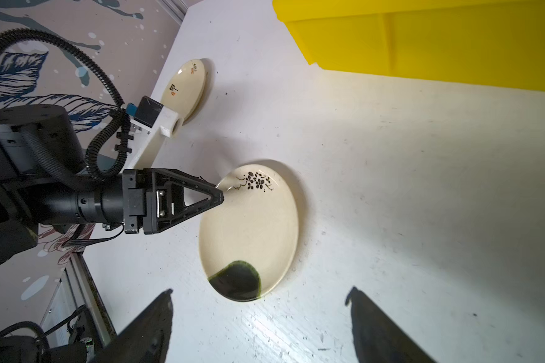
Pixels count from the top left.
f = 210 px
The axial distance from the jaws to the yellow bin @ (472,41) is 10.9 cm.
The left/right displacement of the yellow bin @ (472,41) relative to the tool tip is 14.5 cm to the right.
